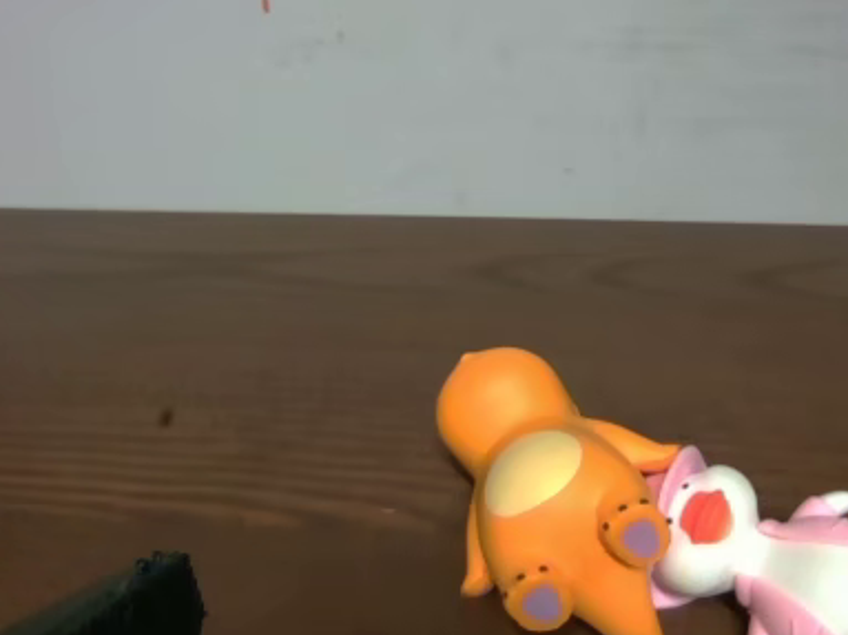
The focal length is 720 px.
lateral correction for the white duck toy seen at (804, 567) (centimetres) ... right by 9.9
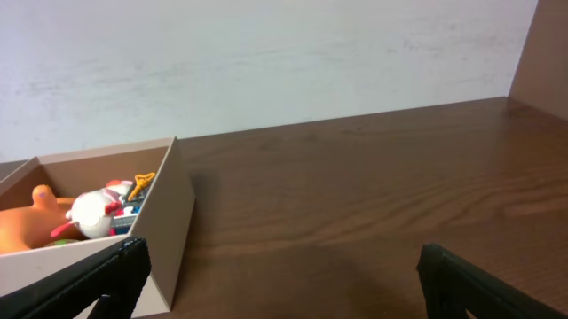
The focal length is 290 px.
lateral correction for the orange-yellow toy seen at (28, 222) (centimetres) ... left by 24.8
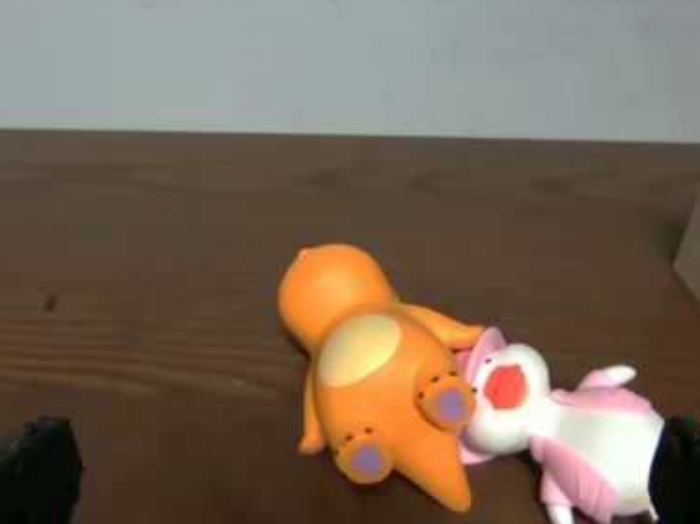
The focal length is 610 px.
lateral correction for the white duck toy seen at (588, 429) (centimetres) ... right by 9.9
